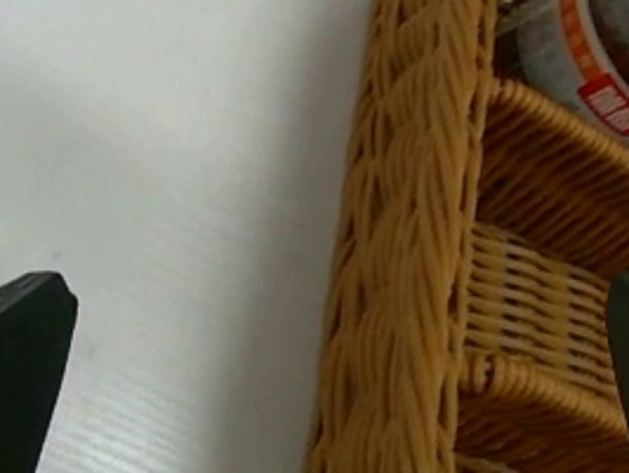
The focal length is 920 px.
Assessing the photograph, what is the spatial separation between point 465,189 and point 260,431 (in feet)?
0.28

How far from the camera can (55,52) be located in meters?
0.26

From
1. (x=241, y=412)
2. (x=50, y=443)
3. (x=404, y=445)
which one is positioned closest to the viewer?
(x=404, y=445)

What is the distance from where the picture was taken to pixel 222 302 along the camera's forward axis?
10.14 inches

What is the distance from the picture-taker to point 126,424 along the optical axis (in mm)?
232

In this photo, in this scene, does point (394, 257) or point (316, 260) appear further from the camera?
point (316, 260)

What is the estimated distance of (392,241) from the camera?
245mm

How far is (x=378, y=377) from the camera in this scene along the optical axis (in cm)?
22.3

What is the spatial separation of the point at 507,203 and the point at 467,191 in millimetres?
66

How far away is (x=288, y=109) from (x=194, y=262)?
0.06 metres

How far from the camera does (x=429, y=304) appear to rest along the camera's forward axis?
0.21m

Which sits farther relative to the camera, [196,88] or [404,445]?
[196,88]

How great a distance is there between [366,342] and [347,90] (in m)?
0.10

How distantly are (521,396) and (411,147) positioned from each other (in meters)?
0.08

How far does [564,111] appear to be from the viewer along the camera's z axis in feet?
0.87

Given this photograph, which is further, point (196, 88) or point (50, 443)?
point (196, 88)

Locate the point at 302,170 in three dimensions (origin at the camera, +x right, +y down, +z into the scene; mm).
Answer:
(-3, -21, 288)

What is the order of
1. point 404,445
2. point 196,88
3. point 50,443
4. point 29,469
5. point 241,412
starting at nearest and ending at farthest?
point 29,469 < point 404,445 < point 50,443 < point 241,412 < point 196,88

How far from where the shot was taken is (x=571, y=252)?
0.32 metres

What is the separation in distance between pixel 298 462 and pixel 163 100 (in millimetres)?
110

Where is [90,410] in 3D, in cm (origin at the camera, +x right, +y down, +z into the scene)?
(-5.4, 4.2, 22.9)

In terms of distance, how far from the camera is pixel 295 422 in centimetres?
25.7

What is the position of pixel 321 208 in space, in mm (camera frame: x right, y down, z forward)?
(2, -9, 287)
